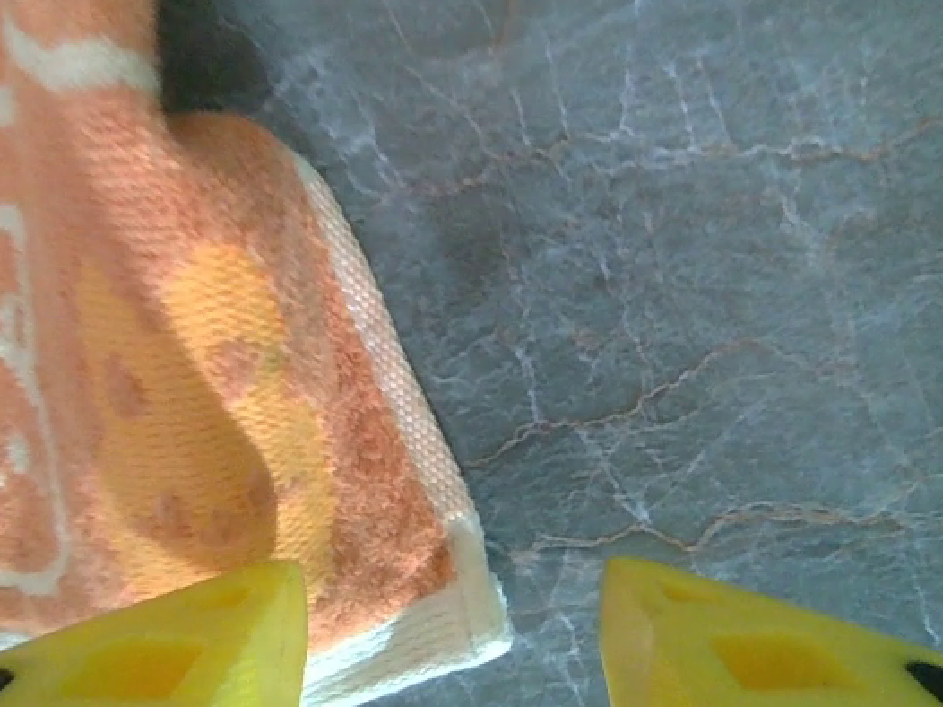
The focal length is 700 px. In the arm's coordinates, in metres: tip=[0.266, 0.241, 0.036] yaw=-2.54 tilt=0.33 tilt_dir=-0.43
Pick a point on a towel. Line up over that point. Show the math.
Towel: pixel (142, 383)
Where the gripper would land: (472, 530)
Error right in the picture ≈ -0.047 m
Error up in the picture ≈ 0.025 m
Picture right, in the arm's axes = (cos(yaw), sin(yaw)) = (cos(-2.54), sin(-2.54)) = (-0.824, -0.566)
Picture up, in the arm's axes = (-sin(yaw), cos(yaw)) = (0.566, -0.824)
Move = error right · picture right + error up · picture up = -0.047 · (-0.824, -0.566) + 0.025 · (0.566, -0.824) = (0.053, 0.006) m
Goal = tip + move = (0.266, 0.241) + (0.053, 0.006) = (0.319, 0.247) m
Length of the move = √(0.053² + 0.006²) = 0.053 m
Lined up already (within 0.02 m)? 0.053 ≥ 0.02, so no
